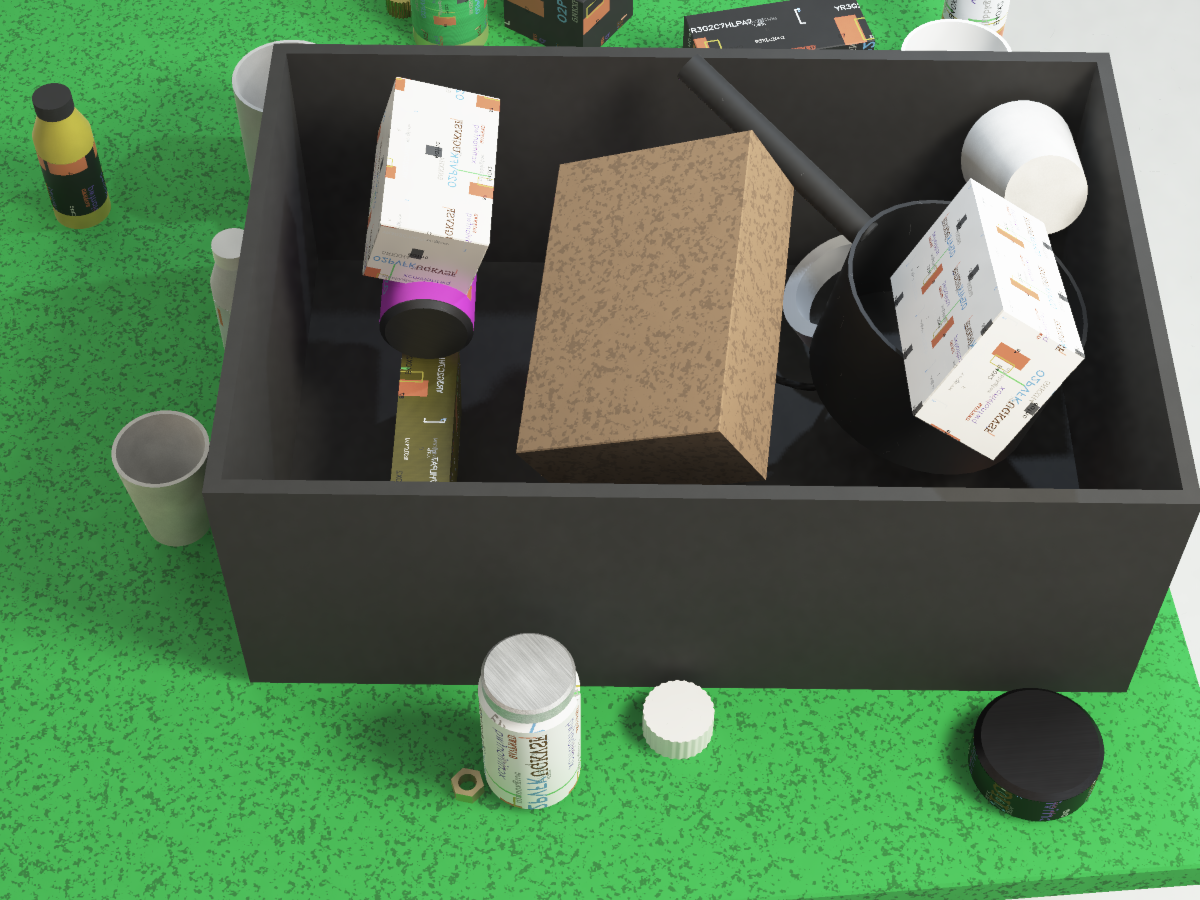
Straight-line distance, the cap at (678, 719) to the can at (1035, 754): 0.2 m.
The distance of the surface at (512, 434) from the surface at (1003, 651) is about 0.4 m.
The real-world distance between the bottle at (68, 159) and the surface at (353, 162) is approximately 0.2 m.
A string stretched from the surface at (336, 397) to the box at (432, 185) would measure 0.2 m.
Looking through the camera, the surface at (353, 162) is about 1.6 m away.
